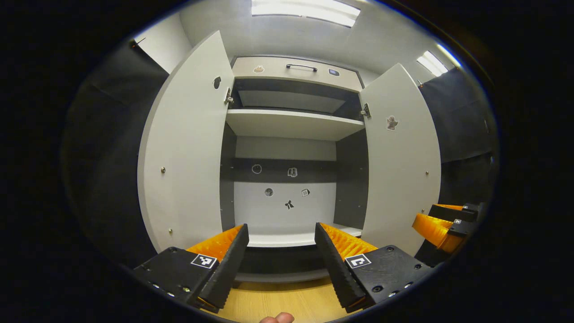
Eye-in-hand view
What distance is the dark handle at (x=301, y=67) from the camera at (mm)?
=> 399 millimetres from the camera.
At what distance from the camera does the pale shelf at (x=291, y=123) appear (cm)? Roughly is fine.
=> Close to 45 centimetres.
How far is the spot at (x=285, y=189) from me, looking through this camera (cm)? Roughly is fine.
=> It's 64 centimetres away.
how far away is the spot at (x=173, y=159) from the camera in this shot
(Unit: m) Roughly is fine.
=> It's 0.16 metres away.
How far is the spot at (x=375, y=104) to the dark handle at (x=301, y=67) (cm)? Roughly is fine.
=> Approximately 29 centimetres.
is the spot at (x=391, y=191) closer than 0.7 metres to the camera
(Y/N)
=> Y.
